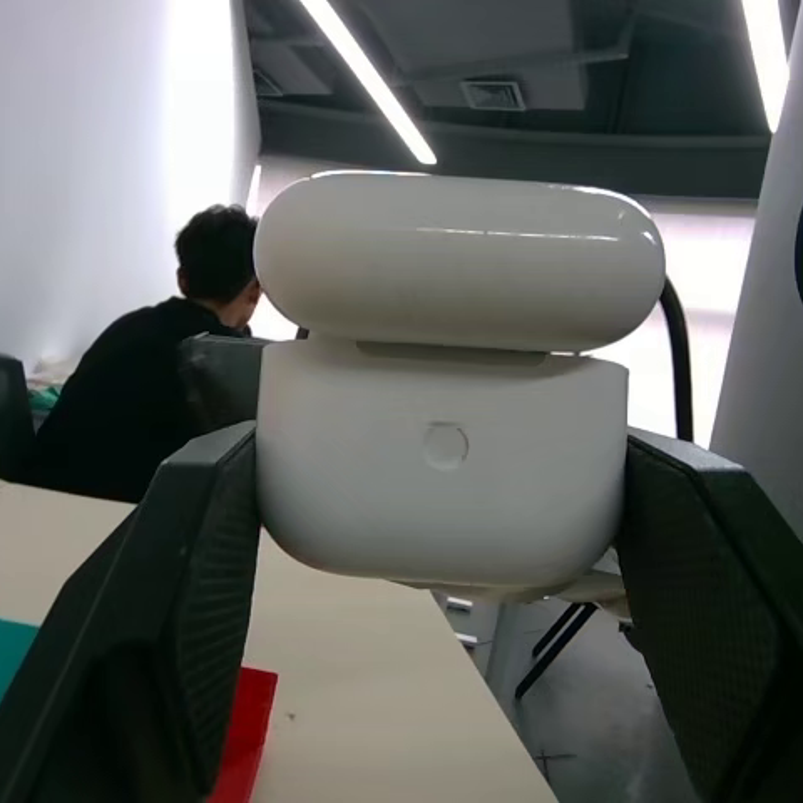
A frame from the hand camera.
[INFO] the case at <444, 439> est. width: 5 centimeters
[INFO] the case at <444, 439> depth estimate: 9 centimeters
